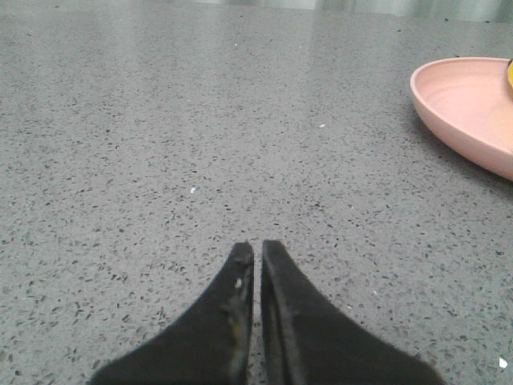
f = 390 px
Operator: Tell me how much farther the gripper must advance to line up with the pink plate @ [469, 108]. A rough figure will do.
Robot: 22 cm
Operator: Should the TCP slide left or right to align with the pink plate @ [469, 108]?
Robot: right
